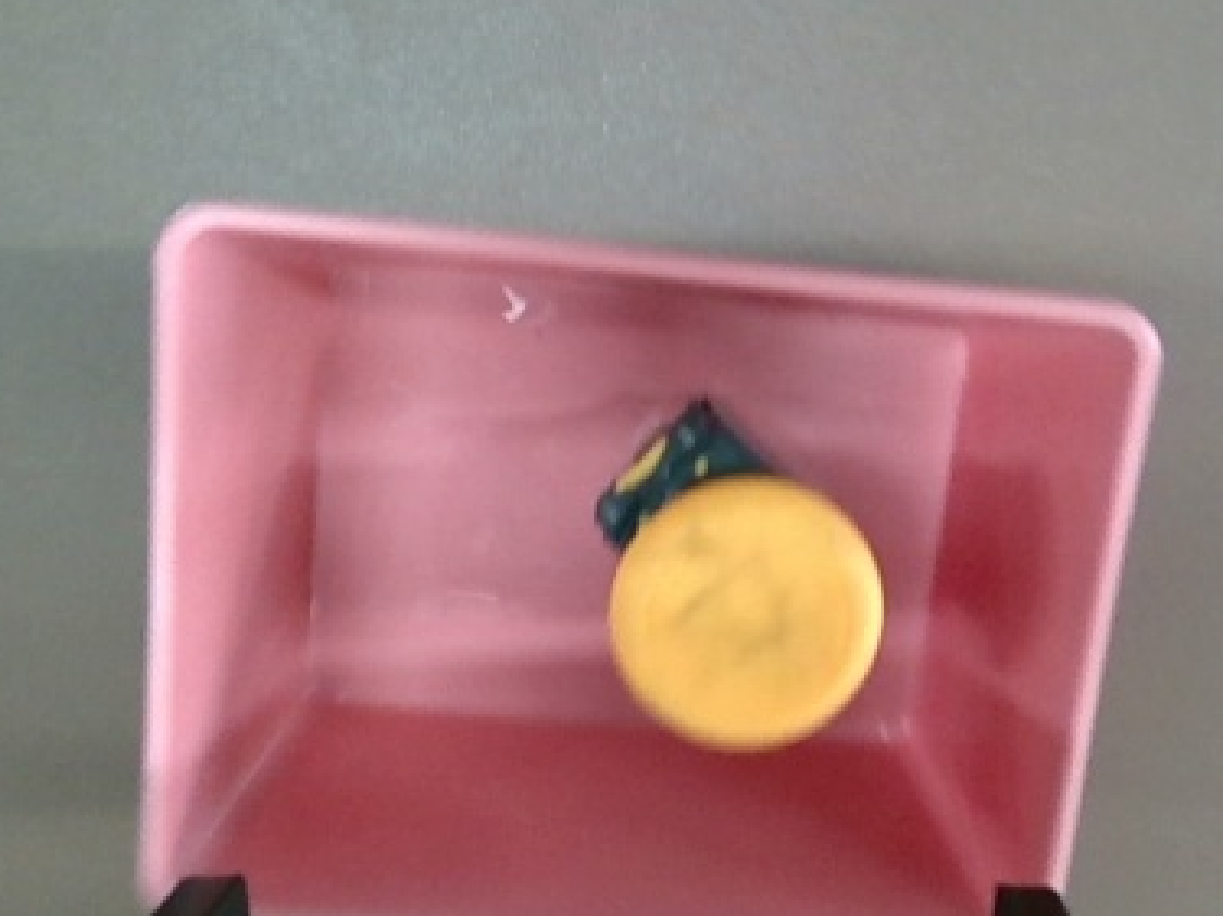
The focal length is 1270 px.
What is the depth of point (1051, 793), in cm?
21.0
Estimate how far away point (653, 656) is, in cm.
17.3
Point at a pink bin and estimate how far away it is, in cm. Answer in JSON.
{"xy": [256, 751], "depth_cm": 22.7}
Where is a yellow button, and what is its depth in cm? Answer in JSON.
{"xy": [748, 614], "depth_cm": 17.3}
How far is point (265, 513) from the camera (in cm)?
21.5
